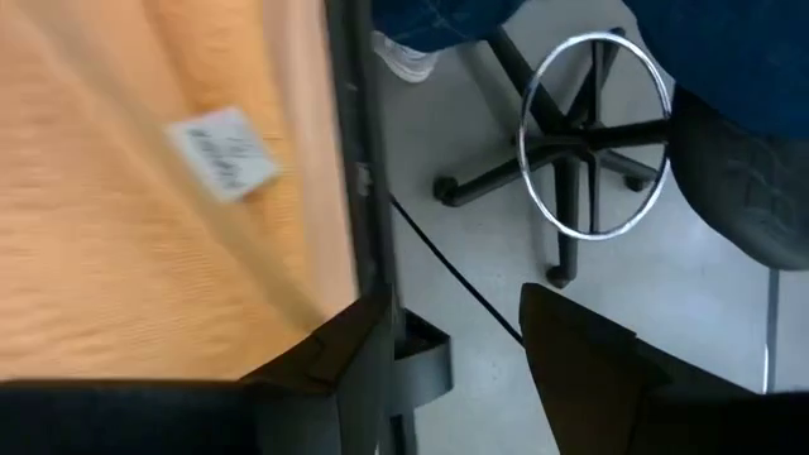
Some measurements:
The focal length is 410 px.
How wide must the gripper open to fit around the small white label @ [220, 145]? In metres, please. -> about 0.025 metres
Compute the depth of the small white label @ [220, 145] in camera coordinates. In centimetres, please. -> about 15.0 centimetres
